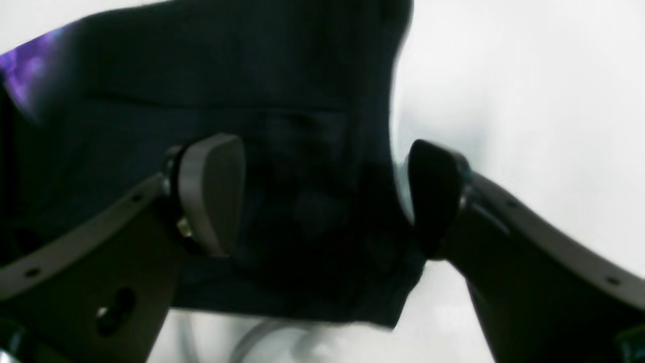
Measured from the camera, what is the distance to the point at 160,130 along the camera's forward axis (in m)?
0.147

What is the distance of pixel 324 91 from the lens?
0.434ft

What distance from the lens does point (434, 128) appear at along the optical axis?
0.526 ft

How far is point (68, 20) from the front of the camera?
167mm

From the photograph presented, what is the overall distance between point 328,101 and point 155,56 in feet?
0.302

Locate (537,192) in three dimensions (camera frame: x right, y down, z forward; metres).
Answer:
(0.125, 0.006, 0.160)

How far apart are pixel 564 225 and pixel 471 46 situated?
11.8 cm

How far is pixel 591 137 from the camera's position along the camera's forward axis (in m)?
0.151

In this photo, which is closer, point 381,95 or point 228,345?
point 381,95

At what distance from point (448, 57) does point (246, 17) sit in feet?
0.357

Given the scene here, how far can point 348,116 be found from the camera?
0.136 metres

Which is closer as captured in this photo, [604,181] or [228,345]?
[604,181]

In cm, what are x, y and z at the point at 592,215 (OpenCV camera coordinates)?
(15.7, 2.0, 15.9)

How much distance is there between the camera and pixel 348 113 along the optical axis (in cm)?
13.6

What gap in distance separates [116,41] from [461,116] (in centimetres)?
19.0

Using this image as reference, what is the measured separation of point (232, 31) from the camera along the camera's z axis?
136 mm

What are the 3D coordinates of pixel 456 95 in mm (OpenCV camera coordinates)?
(75, -49, 155)

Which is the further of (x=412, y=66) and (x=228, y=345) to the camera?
(x=228, y=345)

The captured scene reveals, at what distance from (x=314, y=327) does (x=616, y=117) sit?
0.736 feet

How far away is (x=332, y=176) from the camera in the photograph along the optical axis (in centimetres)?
13.9
